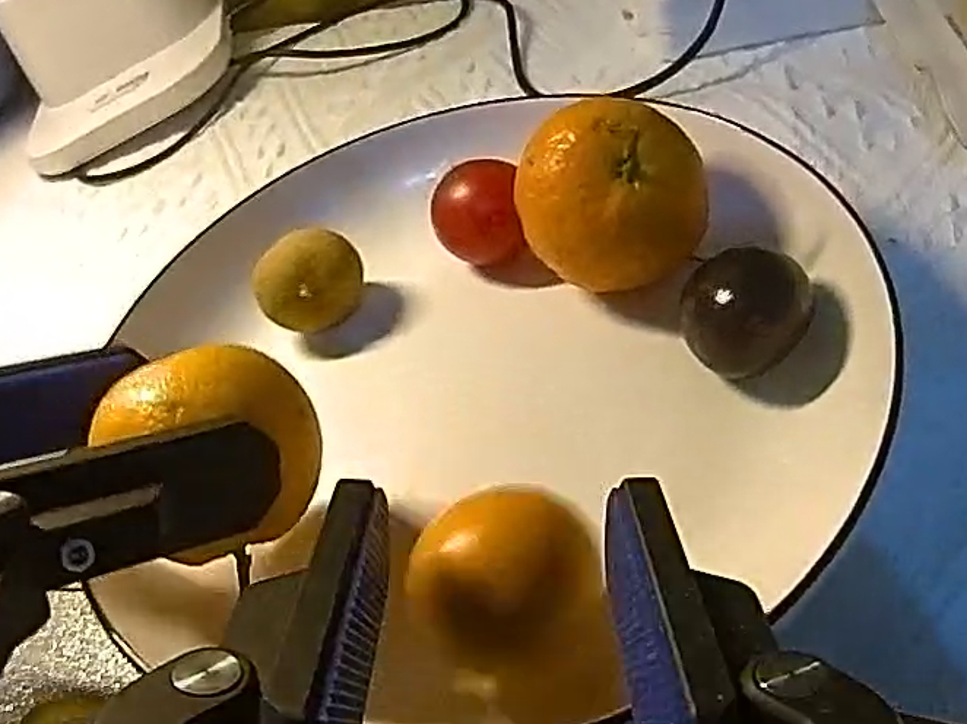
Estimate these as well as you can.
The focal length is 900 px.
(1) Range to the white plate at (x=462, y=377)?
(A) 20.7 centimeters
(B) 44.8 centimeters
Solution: A
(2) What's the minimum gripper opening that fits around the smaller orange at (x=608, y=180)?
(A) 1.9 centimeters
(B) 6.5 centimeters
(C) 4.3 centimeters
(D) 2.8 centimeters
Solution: C
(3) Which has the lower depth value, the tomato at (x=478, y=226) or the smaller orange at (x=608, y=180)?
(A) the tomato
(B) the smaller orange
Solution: B
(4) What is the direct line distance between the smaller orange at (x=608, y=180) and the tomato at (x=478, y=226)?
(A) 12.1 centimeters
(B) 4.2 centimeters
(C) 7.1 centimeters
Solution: B
